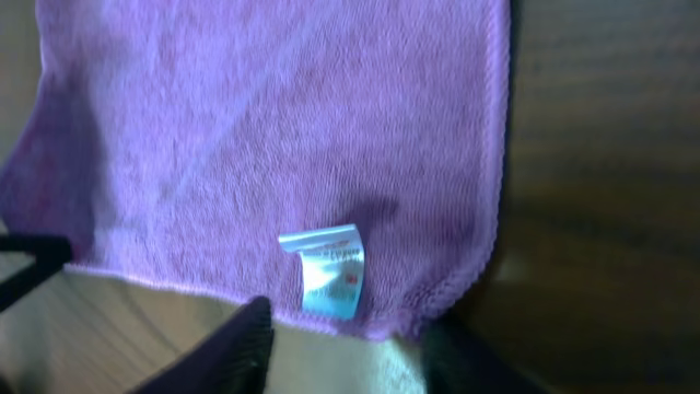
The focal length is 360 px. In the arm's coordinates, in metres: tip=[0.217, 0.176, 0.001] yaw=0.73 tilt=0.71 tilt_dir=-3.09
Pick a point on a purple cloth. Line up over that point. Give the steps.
Purple cloth: pixel (244, 120)
Where the gripper would land: (363, 316)
Gap right in the image ~ -0.050 m
Gap up in the image ~ 0.061 m
Image right, in the arm's axes = (cos(yaw), sin(yaw)) = (cos(0.73), sin(0.73)) = (0.745, 0.667)
Image up, in the arm's axes = (-sin(yaw), cos(yaw)) = (-0.667, 0.745)
Move = gap right * image right + gap up * image up = -0.050 * (0.745, 0.667) + 0.061 * (-0.667, 0.745) = (-0.078, 0.012) m
Target = tip + move = (0.217, 0.176) + (-0.078, 0.012) = (0.139, 0.188) m
Length of the move = sqrt((-0.078)**2 + 0.012**2) = 0.079 m
Lined up already (within 0.02 m)? 0.079 >= 0.02, so no
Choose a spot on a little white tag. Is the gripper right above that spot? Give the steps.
Little white tag: pixel (329, 247)
Where the gripper would land: (363, 316)
Gap right in the image ~ -0.010 m
Gap up in the image ~ 0.019 m
Image right, in the arm's axes = (cos(yaw), sin(yaw)) = (cos(0.73), sin(0.73)) = (0.745, 0.667)
Image up, in the arm's axes = (-sin(yaw), cos(yaw)) = (-0.667, 0.745)
Move = gap right * image right + gap up * image up = -0.010 * (0.745, 0.667) + 0.019 * (-0.667, 0.745) = (-0.020, 0.007) m
Target = tip + move = (0.217, 0.176) + (-0.020, 0.007) = (0.197, 0.183) m
Length of the move = sqrt((-0.020)**2 + 0.007**2) = 0.021 m
Lined up (within 0.02 m)? 0.021 >= 0.02, so no
